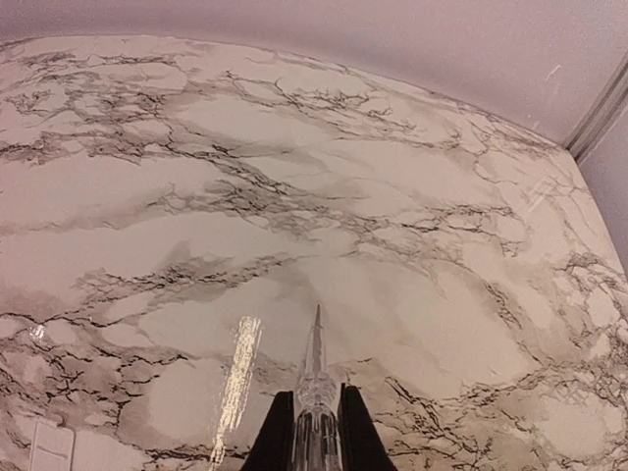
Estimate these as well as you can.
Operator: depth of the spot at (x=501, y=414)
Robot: 15.8 centimeters
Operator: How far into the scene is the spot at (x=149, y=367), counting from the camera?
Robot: 14.6 centimeters
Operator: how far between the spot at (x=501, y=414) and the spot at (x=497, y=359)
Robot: 3.6 centimeters
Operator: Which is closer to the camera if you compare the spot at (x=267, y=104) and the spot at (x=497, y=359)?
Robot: the spot at (x=497, y=359)
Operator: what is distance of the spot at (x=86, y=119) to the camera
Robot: 24.0 centimeters
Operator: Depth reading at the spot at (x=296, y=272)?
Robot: 19.3 centimeters
